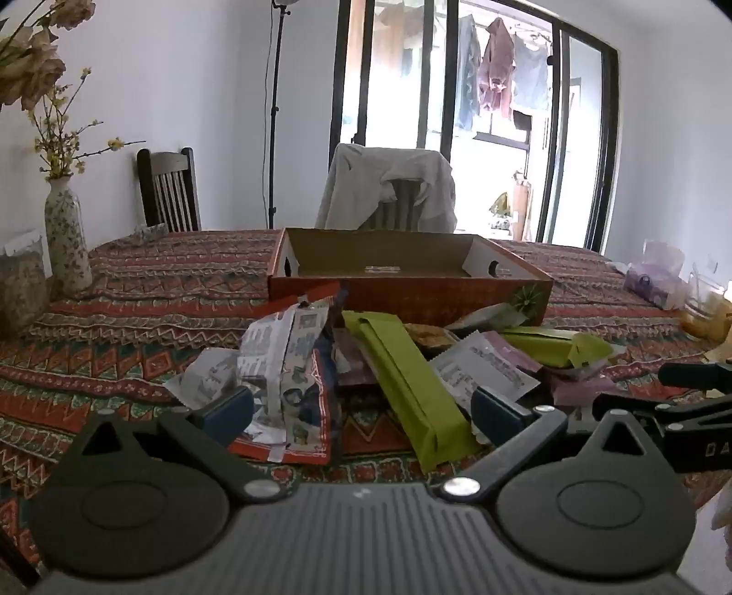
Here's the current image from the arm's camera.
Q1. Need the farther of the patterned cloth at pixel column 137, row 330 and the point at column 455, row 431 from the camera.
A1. the patterned cloth at pixel column 137, row 330

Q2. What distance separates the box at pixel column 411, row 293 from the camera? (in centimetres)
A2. approx. 34.5 centimetres

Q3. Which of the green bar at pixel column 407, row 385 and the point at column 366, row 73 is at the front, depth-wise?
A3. the green bar at pixel column 407, row 385

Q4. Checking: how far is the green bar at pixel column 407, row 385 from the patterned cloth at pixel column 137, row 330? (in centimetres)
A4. approx. 31.5 centimetres

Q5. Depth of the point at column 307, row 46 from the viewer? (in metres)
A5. approx. 1.617 metres

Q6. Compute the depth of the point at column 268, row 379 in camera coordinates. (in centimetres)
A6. approx. 22.6 centimetres

